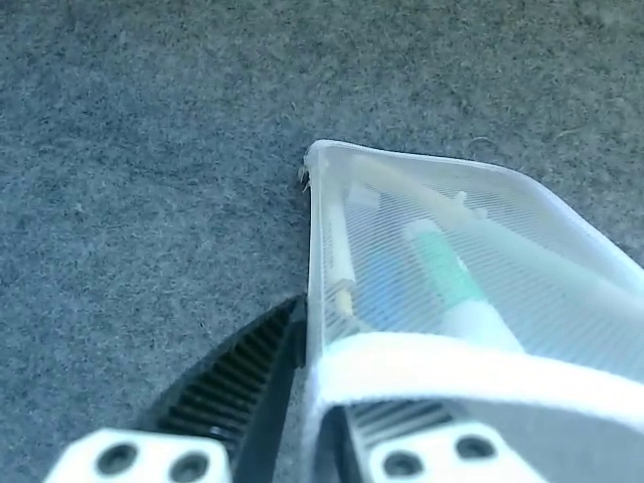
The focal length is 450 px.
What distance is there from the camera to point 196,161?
10.77 inches

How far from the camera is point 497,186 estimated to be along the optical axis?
268mm

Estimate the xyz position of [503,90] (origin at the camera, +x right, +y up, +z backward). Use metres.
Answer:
(0.115, 0.096, -0.291)

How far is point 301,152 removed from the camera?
0.28 metres

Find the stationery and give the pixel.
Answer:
(447, 278)

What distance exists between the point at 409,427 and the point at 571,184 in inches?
9.90

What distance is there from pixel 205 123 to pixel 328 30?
0.325 feet

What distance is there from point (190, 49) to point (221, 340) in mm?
181

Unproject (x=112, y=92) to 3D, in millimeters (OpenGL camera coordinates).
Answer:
(-129, 91, -279)

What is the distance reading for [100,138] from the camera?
274 mm

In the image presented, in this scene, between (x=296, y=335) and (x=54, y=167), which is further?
(x=54, y=167)

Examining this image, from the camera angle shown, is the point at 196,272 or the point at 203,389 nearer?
the point at 203,389

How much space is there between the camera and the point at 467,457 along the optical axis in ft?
0.25

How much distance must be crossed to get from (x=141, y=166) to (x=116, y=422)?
144mm

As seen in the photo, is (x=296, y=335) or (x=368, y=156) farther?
(x=368, y=156)

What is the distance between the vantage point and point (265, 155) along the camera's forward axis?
10.88 inches

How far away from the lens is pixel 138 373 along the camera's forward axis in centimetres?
25.1

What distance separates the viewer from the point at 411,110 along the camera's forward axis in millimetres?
286
